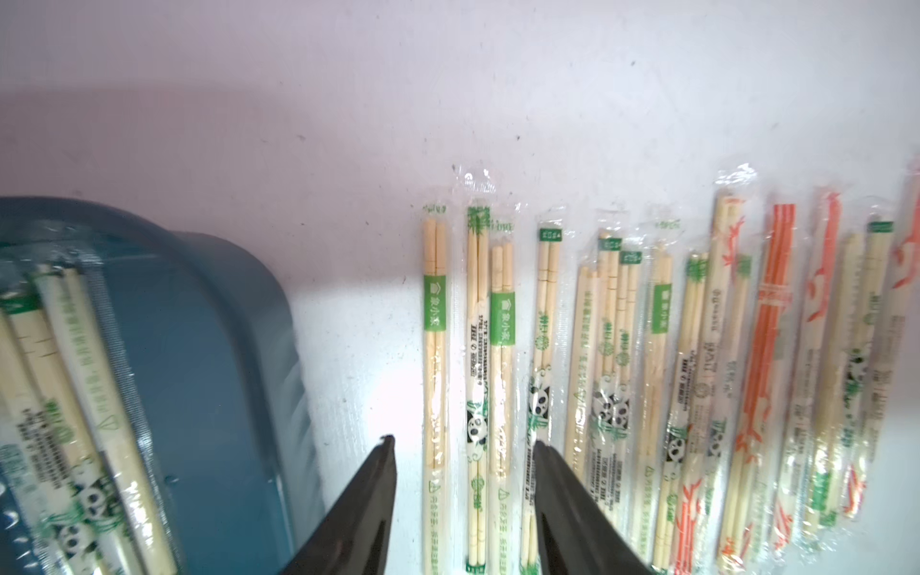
- Estimate the distance between the camera and the orange-printed sleeves seen at (769, 323).
- 19.0 centimetres or so.
- gripper has to go left to reach the orange-printed sleeves seen at (769, 323)? (yes/no)
- no
